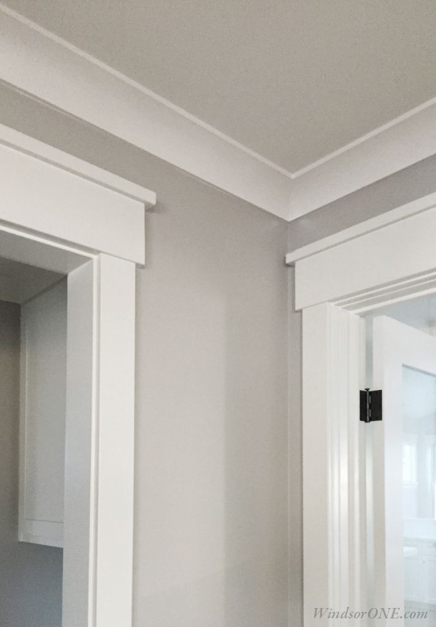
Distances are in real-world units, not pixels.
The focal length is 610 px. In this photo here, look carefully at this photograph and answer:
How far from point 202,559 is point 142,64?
41.7 inches

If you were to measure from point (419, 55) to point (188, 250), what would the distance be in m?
0.63

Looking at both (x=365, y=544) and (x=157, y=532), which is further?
(x=365, y=544)

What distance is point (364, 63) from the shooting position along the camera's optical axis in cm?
121

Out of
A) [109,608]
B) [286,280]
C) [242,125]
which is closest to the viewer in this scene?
[109,608]

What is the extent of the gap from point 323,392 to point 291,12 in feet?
2.85

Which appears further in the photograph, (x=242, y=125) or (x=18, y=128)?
(x=242, y=125)

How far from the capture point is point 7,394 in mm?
2016

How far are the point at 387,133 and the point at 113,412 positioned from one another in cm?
89

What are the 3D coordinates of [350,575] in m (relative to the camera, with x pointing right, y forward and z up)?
(0.32, 1.50, -0.64)

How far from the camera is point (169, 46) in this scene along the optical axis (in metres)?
1.17

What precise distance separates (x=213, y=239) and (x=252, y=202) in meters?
0.18

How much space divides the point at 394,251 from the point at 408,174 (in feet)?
0.62

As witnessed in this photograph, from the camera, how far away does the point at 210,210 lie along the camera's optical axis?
4.98 feet

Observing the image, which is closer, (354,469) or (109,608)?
(109,608)

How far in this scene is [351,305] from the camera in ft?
5.13

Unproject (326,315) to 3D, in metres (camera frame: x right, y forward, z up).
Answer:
(0.28, 1.56, -0.01)

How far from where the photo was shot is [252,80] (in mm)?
1269

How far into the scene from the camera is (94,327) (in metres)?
1.22

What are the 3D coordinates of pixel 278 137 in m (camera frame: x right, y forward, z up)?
(0.15, 1.48, 0.42)

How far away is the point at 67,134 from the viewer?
48.7 inches

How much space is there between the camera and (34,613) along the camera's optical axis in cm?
199

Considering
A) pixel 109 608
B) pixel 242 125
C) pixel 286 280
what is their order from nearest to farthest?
pixel 109 608
pixel 242 125
pixel 286 280
